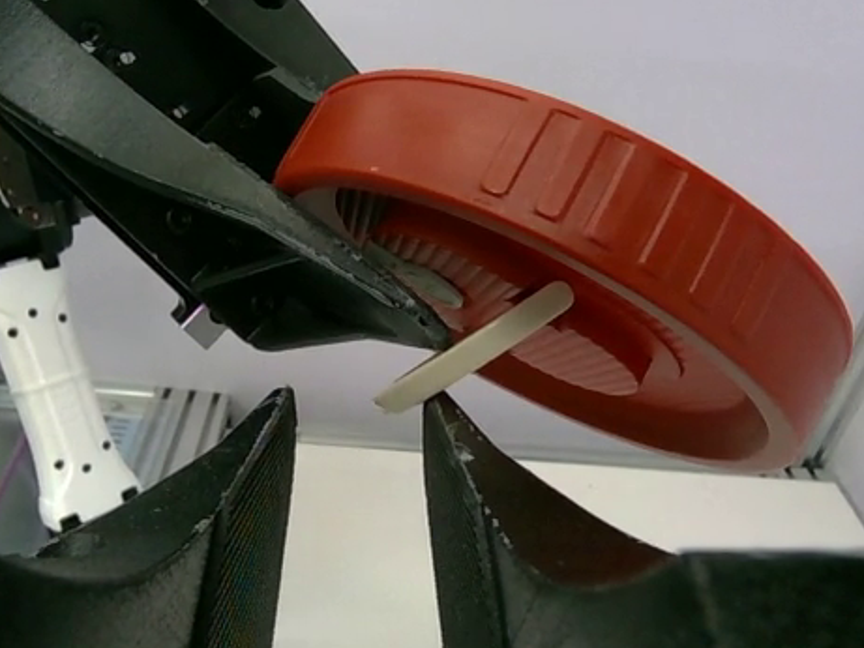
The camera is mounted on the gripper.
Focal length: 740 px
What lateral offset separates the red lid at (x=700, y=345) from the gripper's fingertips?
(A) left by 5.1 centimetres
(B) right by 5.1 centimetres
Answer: (B)
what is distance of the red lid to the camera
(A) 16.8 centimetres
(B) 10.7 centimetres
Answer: (B)
